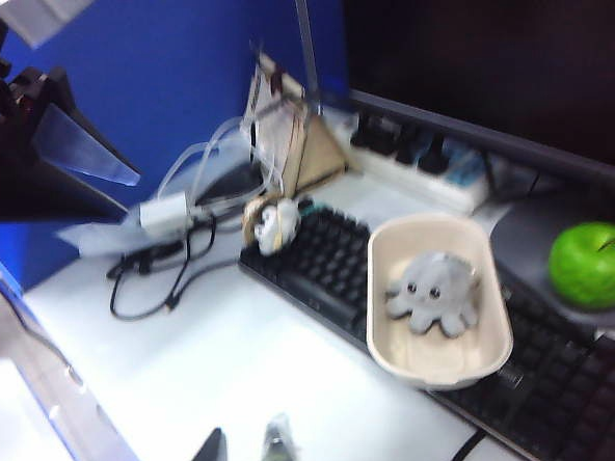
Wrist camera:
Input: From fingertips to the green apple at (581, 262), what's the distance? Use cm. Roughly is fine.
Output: The Euclidean distance from the gripper fingertips to the green apple at (581, 262) is 44 centimetres.
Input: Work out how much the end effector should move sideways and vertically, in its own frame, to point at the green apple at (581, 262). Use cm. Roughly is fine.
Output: The sideways and vertical offset from the gripper's axis to the green apple at (581, 262) is 27 centimetres right and 16 centimetres down.
